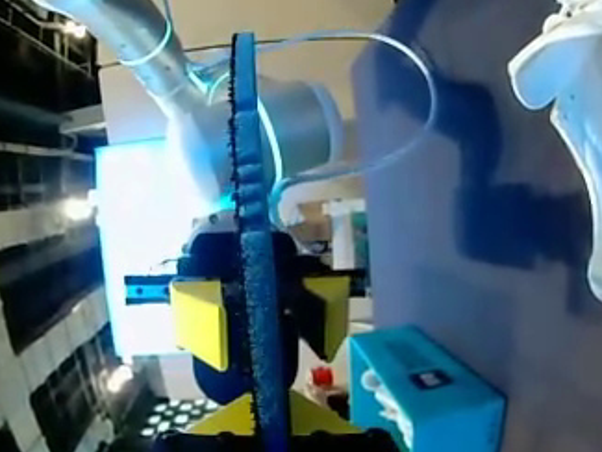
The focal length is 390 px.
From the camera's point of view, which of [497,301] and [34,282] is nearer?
[497,301]

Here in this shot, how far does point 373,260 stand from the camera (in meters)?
1.047

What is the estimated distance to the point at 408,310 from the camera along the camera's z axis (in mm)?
809

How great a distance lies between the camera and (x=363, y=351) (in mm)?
676

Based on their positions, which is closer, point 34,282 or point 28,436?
point 28,436

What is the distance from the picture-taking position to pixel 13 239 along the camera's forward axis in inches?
158.84

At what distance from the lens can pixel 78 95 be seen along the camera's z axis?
18.306 feet

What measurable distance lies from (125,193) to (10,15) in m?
4.670

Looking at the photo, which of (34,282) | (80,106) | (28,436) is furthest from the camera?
(80,106)

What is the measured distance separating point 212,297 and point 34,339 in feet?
18.082

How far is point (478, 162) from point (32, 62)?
6081mm

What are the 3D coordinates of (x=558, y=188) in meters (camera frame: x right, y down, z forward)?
(0.262, -0.041, 0.336)

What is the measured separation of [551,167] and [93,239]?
21.912 ft

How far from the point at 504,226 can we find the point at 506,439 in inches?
11.29

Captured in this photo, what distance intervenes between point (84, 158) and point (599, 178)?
6.886 metres

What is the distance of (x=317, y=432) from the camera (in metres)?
0.083

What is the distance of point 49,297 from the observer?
4637mm

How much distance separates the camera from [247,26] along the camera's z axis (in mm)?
2031

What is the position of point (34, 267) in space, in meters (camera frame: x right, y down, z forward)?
(-3.581, 0.533, 4.382)

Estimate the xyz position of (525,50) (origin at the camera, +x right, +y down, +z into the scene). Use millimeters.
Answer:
(110, -85, 154)

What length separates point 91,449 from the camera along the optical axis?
484.9 cm

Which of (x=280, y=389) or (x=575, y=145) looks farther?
(x=575, y=145)

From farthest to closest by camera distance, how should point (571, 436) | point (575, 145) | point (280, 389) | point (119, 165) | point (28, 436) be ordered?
point (28, 436) > point (119, 165) > point (571, 436) > point (575, 145) > point (280, 389)
